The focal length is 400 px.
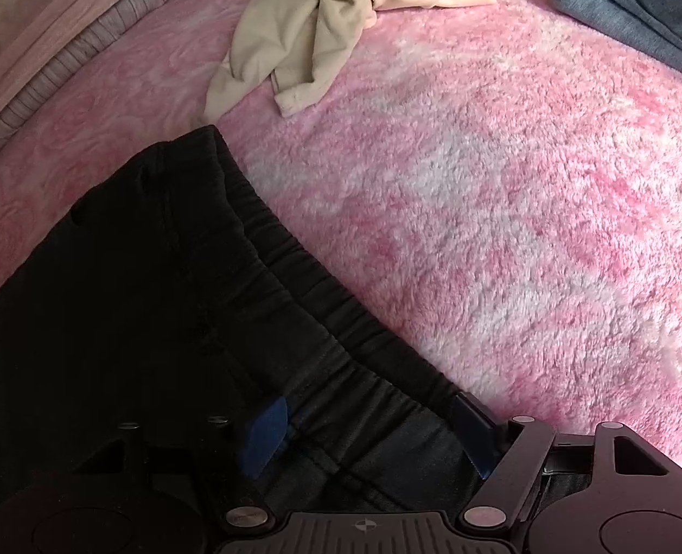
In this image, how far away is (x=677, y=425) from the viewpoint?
13.0 centimetres

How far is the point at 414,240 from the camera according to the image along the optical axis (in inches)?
8.32

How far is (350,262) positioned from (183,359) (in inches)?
4.11

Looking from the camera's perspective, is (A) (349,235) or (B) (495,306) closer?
(B) (495,306)

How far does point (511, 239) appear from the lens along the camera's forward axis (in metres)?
0.197

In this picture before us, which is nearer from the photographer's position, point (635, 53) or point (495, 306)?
point (495, 306)

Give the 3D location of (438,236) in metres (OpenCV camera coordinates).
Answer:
(0.052, -0.022, 0.209)

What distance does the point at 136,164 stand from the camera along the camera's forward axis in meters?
0.281

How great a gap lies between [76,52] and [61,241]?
1.310 ft

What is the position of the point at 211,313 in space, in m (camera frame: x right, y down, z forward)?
(-0.070, 0.019, 0.208)

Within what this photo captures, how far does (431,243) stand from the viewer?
20.8 centimetres

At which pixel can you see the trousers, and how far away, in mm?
[122, 280], 236 mm

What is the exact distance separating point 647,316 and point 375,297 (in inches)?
5.66

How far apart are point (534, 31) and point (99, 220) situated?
394 millimetres

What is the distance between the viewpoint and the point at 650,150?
199 mm

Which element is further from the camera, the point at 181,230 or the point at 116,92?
the point at 116,92

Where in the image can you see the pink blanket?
(529,199)

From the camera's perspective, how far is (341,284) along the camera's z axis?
20.6 cm

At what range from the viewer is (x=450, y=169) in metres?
0.228
